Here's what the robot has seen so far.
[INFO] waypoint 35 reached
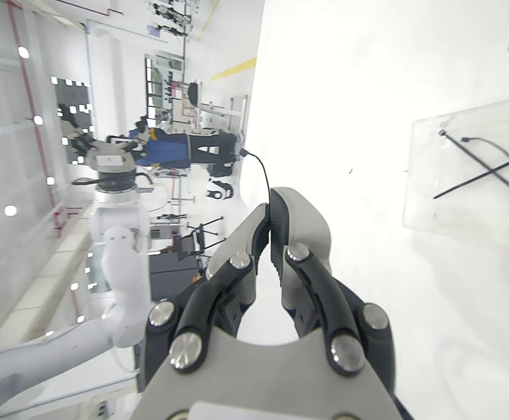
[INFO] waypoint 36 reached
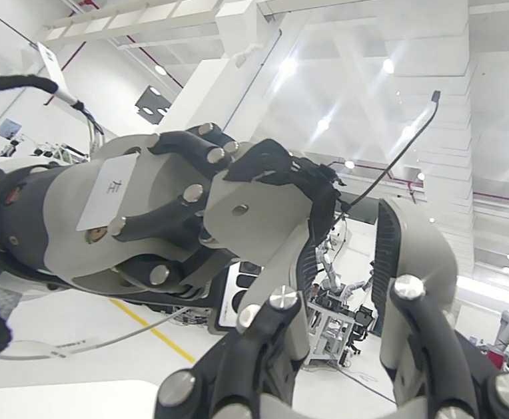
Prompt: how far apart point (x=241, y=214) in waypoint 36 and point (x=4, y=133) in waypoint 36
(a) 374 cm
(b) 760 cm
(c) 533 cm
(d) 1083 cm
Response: (b) 760 cm

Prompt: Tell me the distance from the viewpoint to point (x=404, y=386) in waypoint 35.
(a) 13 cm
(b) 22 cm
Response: (b) 22 cm

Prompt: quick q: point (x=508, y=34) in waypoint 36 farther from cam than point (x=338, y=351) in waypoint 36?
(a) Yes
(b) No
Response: (b) No

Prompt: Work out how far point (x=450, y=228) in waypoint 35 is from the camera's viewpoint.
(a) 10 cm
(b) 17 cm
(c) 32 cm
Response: (b) 17 cm

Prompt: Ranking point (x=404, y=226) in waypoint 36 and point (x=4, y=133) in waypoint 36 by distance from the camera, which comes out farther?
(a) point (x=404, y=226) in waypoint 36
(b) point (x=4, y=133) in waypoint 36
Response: (b) point (x=4, y=133) in waypoint 36

